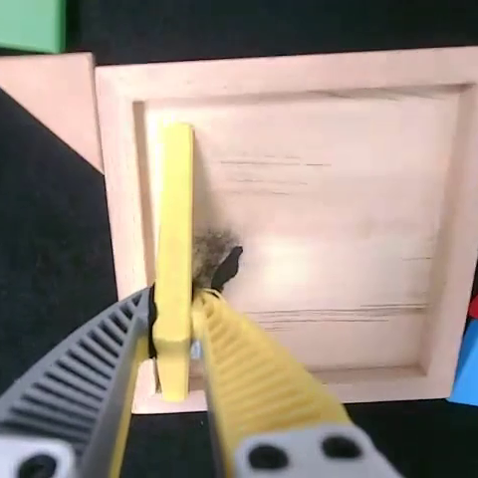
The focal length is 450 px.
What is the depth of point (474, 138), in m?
0.137
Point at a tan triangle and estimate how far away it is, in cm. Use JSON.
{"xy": [56, 95], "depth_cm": 13.0}
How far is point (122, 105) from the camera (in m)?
0.130
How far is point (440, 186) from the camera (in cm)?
14.3
